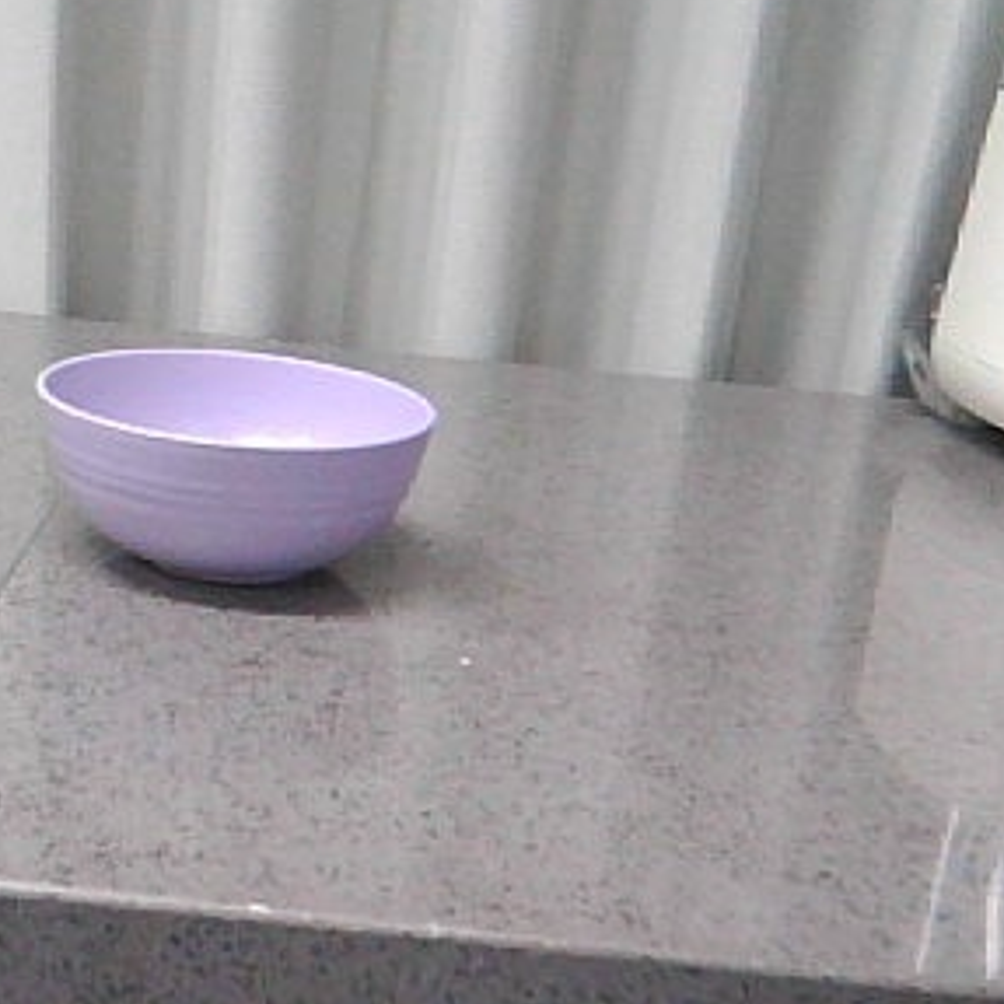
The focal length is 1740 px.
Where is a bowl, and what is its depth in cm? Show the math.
Location: (225, 467)
Edges: (54, 467), (418, 467)
Span in pixels = 418 - 54 = 364 px
Actual span ≈ 11.8 cm
Distance = focal length * actual span / span in pixels = 1740 * 11.8 / 364 = 56.4 cm
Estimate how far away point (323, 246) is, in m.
0.99
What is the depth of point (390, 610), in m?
0.58
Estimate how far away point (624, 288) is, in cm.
99.8
